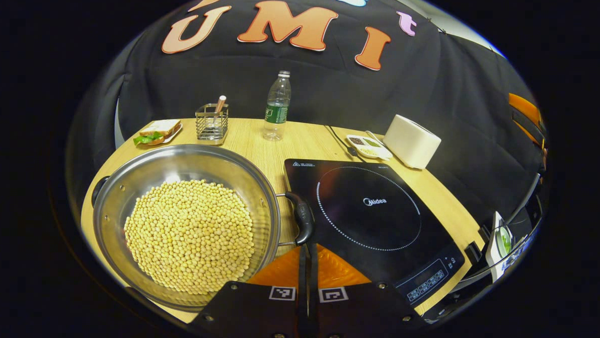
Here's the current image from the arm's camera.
further back: the surface at (255,70) or the surface at (285,218):
the surface at (255,70)
the surface at (208,168) vs the surface at (192,142) farther:
the surface at (192,142)
the surface at (319,157) depth (from camera):
43 centimeters
